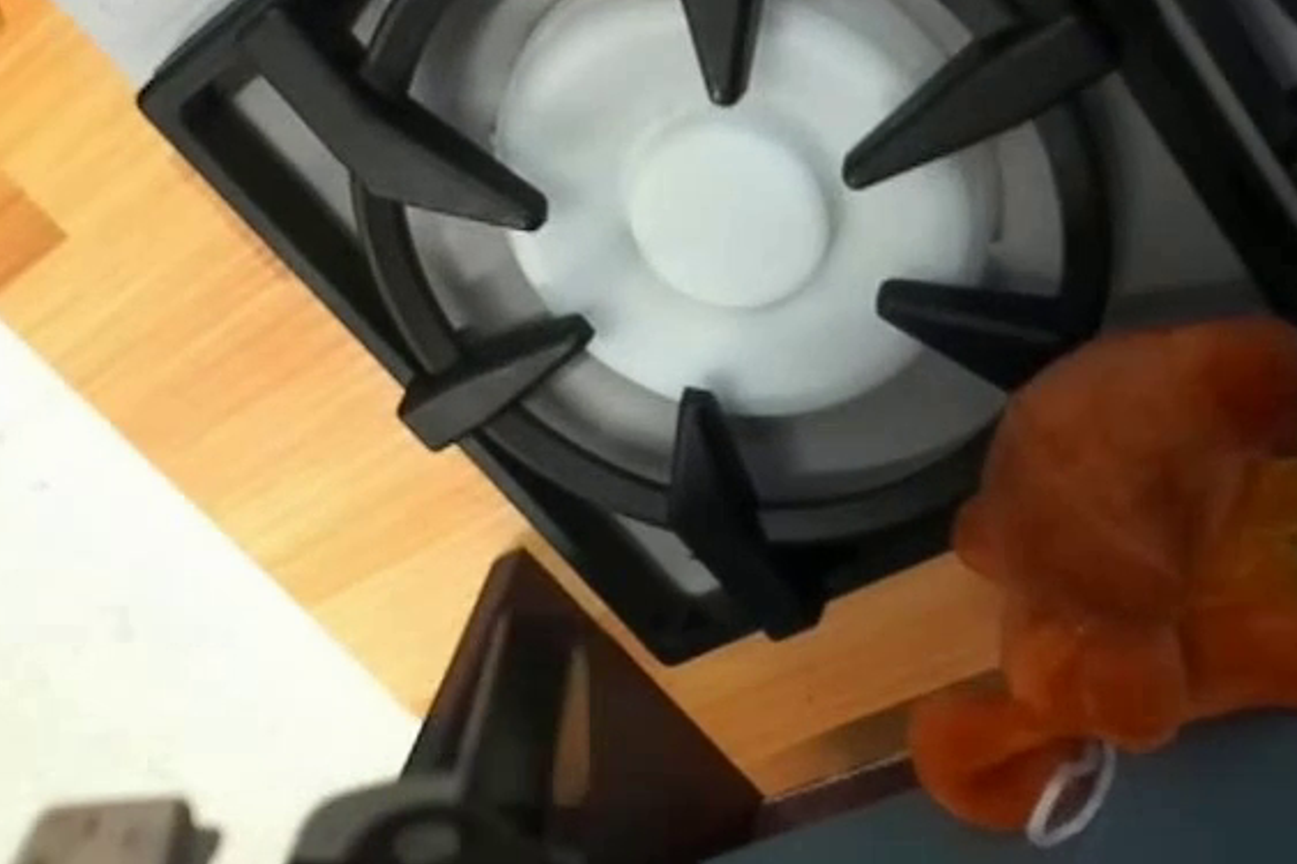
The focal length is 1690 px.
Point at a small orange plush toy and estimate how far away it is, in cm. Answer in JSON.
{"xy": [1136, 514], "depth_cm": 21.3}
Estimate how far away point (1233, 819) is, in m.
0.22
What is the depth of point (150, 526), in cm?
122.1
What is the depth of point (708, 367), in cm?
27.2
